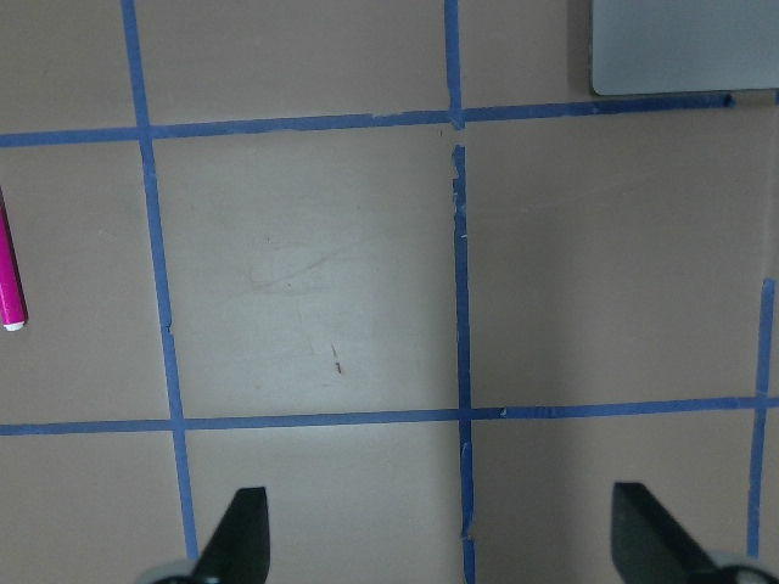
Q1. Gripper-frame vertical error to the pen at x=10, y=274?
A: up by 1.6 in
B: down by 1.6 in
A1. A

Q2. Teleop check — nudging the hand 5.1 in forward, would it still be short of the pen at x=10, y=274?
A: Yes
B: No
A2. A

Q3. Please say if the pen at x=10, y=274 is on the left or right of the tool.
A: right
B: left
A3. B

